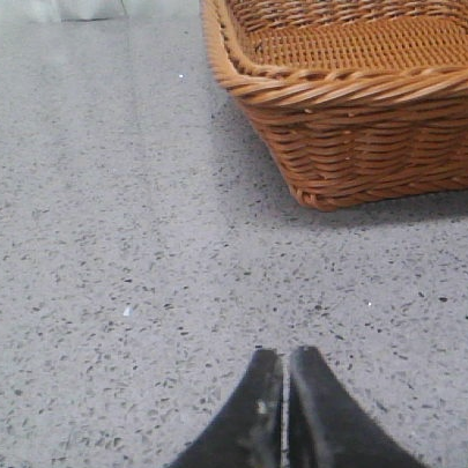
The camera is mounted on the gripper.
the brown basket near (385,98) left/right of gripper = Right.
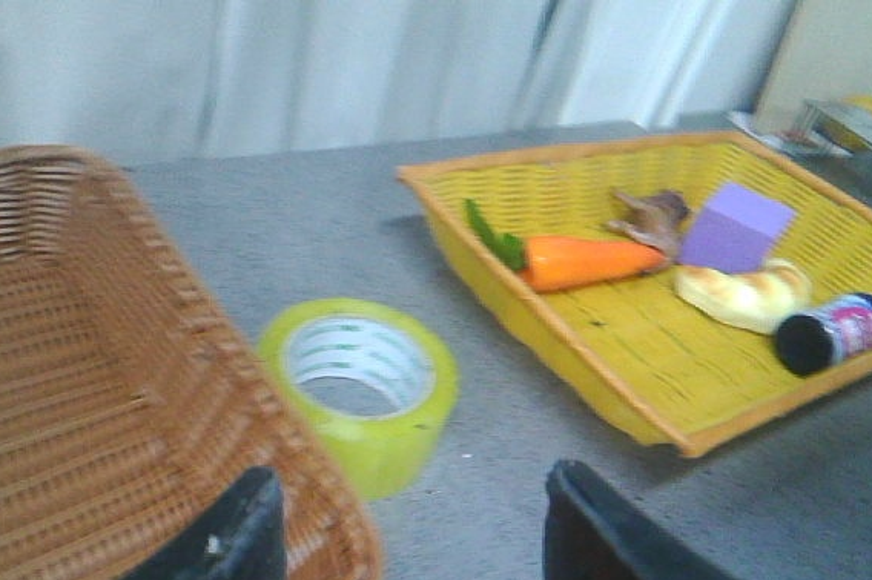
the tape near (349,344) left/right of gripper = Left.
